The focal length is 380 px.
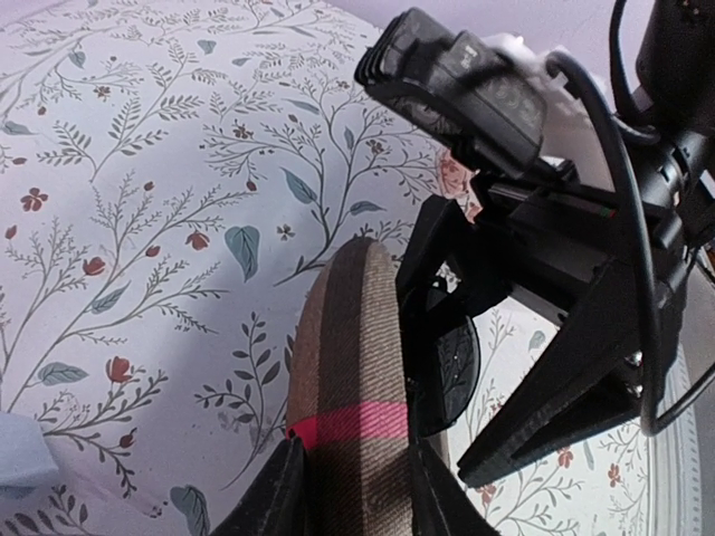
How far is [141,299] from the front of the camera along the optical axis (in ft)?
0.51

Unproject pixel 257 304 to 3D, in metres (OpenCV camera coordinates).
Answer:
(-0.047, 0.020, 0.180)

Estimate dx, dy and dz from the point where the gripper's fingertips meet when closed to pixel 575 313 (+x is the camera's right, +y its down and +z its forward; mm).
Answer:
(62, -38, 1)

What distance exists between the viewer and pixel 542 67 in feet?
0.28

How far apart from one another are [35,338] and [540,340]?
30.0cm

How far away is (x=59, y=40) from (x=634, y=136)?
414 millimetres

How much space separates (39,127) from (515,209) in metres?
0.28

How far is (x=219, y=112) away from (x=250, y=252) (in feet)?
0.40

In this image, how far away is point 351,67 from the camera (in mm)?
363

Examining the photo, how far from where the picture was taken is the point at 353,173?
0.864 ft

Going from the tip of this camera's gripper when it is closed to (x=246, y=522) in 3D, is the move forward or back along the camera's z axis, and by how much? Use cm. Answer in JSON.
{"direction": "back", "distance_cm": 3.7}

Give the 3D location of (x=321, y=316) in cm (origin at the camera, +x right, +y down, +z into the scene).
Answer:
(-1.0, 1.6, 11.3)

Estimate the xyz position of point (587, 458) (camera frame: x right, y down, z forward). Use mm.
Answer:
(160, 134, 204)

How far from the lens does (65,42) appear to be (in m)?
0.23

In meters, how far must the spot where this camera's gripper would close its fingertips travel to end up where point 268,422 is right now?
0.07

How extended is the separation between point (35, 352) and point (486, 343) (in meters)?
0.24

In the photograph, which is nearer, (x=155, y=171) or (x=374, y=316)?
(x=374, y=316)

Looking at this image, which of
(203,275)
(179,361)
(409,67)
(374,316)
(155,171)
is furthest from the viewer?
(155,171)

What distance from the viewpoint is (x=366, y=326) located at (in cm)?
10.3

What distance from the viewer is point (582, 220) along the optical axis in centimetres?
11.0

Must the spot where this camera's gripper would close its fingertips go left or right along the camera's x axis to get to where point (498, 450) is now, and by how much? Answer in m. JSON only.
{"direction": "right", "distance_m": 0.041}

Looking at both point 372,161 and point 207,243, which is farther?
point 372,161

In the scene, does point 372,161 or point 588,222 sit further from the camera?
point 372,161

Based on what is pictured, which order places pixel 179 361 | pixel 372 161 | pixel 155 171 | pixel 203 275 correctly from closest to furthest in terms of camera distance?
pixel 179 361, pixel 203 275, pixel 155 171, pixel 372 161

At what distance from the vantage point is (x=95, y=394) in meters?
0.12

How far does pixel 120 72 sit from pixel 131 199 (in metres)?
0.14

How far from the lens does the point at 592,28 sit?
41.5 cm
